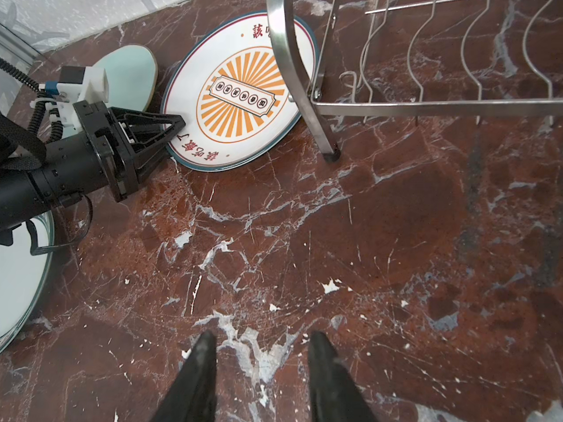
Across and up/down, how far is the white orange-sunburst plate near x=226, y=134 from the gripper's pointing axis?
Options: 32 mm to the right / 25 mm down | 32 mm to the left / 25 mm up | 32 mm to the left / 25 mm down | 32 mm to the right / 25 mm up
32 mm to the left / 25 mm down
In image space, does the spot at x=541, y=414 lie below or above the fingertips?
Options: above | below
below
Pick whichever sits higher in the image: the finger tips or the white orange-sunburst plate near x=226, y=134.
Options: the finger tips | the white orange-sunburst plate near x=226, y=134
the white orange-sunburst plate near x=226, y=134
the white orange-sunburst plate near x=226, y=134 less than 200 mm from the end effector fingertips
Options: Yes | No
No
